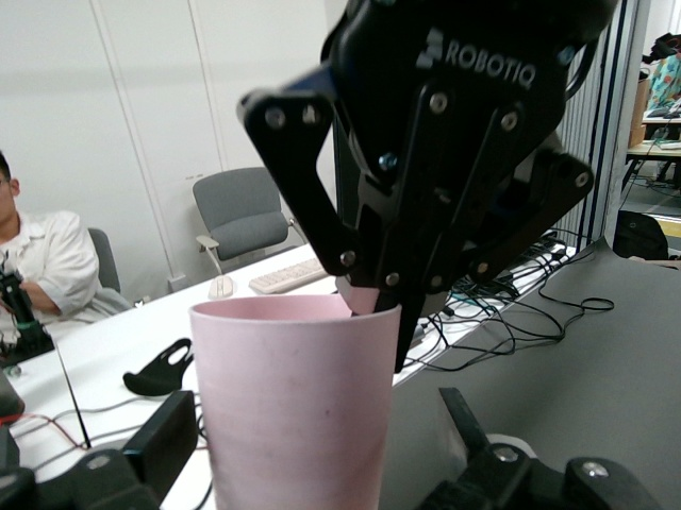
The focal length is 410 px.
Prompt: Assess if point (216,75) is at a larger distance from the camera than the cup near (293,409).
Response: Yes.

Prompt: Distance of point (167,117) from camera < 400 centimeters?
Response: Yes.

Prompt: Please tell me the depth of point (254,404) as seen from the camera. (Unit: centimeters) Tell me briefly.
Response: The distance between the lens and point (254,404) is 11.5 centimeters.

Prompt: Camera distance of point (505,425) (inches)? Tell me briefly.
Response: In camera coordinates, point (505,425) has a depth of 23.5 inches.

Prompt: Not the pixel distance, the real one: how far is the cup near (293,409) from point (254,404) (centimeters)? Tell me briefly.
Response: A straight line from the cup near (293,409) to point (254,404) would be 1.1 centimeters long.

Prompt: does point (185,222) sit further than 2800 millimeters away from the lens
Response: No.

